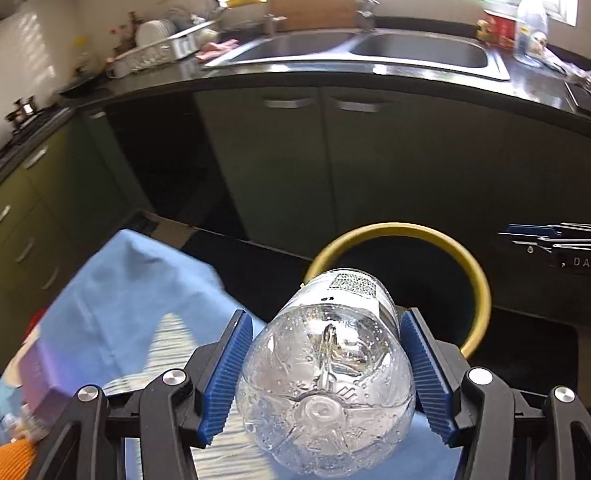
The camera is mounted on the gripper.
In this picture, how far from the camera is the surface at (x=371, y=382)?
8.4 centimeters
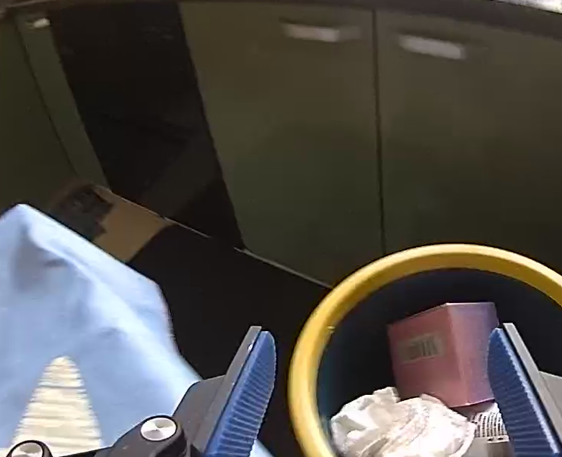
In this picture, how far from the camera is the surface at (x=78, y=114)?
131.2 centimeters
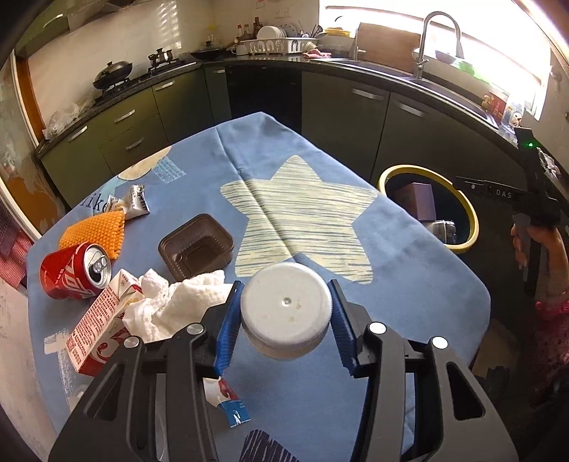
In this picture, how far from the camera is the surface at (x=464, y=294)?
18.3 centimeters
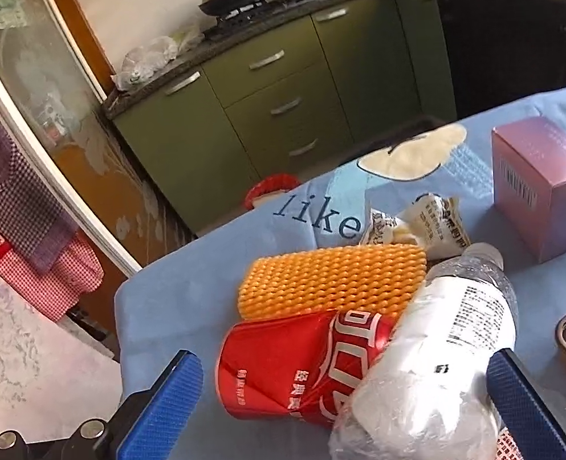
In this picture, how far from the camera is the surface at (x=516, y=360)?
8.1 centimeters
